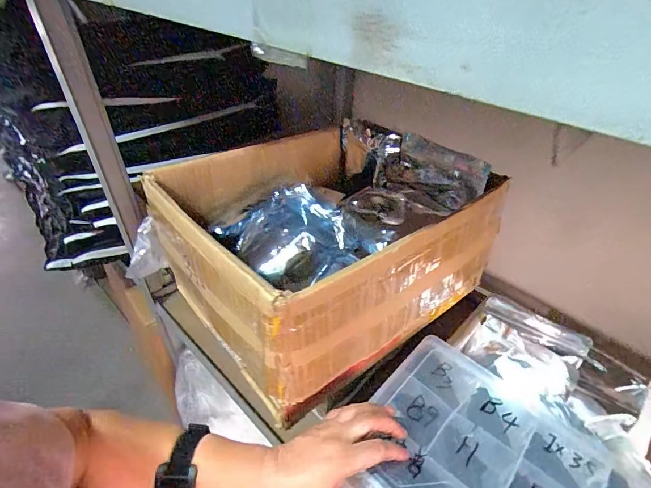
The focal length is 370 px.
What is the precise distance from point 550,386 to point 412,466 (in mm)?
254

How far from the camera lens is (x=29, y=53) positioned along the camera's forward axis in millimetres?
743

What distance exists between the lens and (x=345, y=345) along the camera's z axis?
38.1cm

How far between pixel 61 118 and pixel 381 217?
2.691 ft

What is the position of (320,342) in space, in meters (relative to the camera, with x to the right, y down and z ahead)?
(-0.005, 0.093, 0.349)

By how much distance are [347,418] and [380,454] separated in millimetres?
45

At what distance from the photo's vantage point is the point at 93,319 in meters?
1.857

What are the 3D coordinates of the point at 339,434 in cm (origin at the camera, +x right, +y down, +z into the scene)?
(1.4, 18.3, 35.6)

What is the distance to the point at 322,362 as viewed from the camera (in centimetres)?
36.7

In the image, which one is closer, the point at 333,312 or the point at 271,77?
the point at 333,312

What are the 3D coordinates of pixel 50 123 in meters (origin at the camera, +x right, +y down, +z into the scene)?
(-0.655, -0.287, 0.886)

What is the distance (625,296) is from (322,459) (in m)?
0.759

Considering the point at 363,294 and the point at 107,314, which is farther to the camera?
the point at 107,314

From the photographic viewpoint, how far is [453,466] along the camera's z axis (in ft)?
1.243

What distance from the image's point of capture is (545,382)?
50.1 cm

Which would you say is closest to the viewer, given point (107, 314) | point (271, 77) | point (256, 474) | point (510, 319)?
point (256, 474)

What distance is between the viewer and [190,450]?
14.03 inches

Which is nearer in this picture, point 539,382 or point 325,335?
point 325,335

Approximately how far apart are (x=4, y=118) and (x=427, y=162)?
1225 mm

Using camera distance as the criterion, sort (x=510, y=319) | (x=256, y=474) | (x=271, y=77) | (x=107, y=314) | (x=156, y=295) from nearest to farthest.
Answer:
(x=256, y=474)
(x=271, y=77)
(x=510, y=319)
(x=156, y=295)
(x=107, y=314)

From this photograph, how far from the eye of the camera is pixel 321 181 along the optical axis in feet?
2.122

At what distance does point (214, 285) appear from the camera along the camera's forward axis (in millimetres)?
402

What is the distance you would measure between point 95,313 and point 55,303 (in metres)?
0.217
